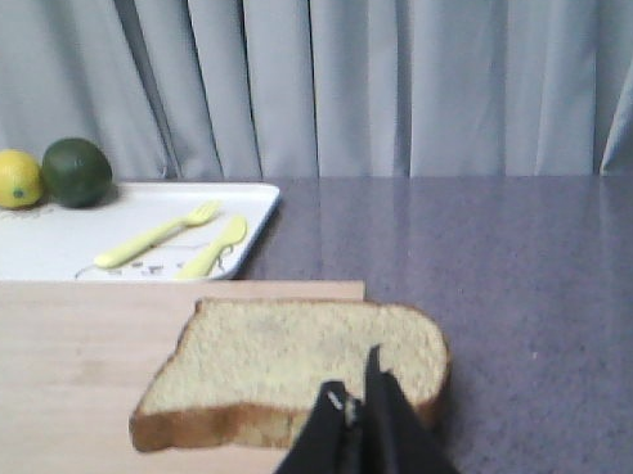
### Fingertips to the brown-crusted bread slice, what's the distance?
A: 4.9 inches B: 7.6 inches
B: 7.6 inches

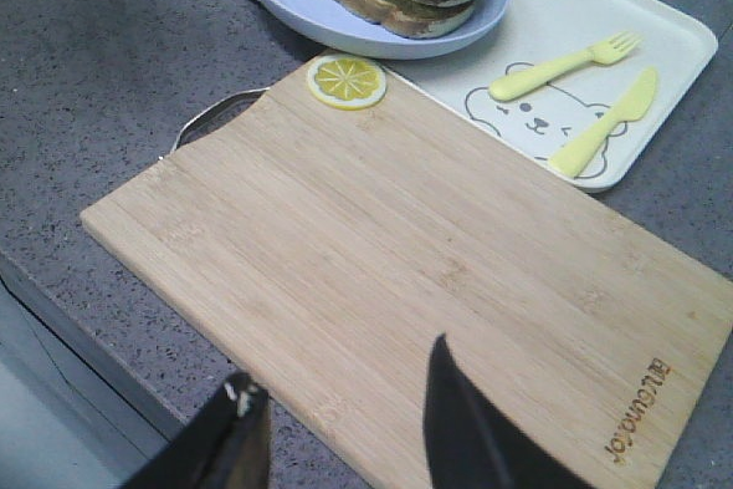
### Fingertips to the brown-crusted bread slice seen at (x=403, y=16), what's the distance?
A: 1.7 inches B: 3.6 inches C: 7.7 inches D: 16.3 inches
D: 16.3 inches

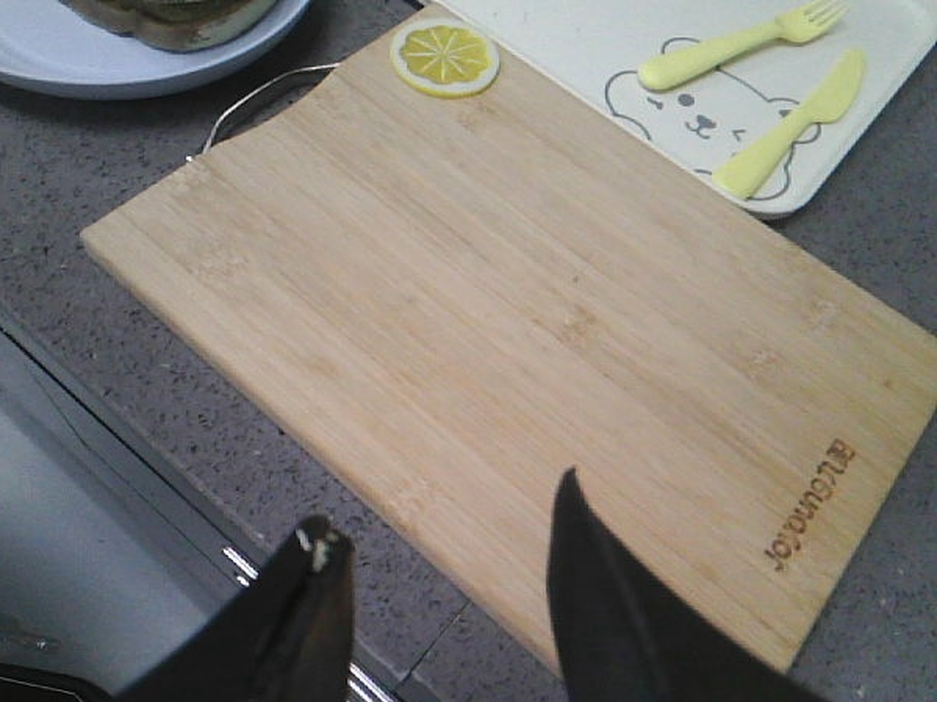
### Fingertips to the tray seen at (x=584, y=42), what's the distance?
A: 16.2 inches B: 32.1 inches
A: 16.2 inches

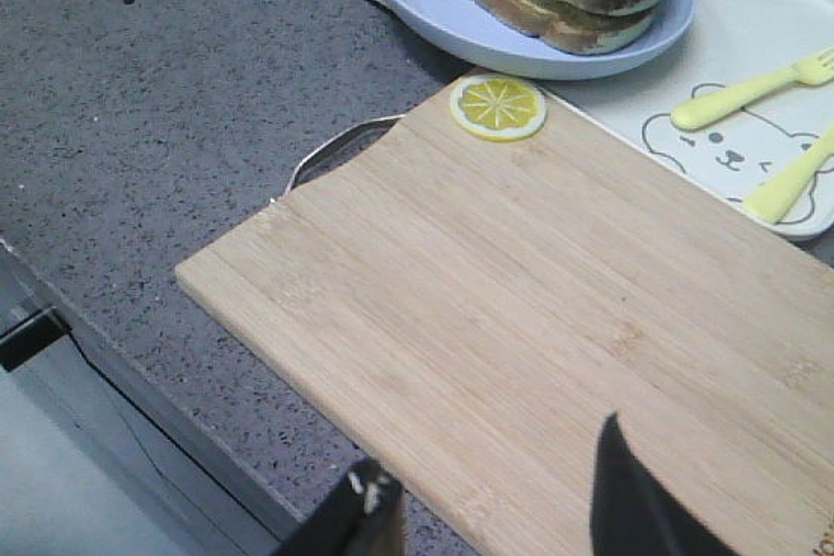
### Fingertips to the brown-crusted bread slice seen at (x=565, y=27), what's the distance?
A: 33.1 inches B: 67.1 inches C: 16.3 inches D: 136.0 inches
C: 16.3 inches

